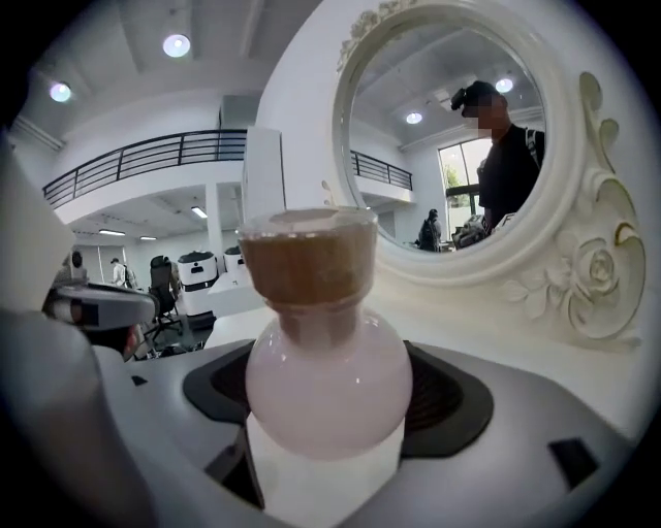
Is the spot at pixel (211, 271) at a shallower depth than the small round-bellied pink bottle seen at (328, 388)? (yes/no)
no
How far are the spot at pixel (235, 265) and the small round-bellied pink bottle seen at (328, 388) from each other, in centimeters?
236.0 cm
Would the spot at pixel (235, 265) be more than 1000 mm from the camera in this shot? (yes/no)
yes
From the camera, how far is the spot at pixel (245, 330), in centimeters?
40.5 cm
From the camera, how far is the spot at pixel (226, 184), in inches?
94.2 in
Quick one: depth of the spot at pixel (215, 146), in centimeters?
217.5 cm
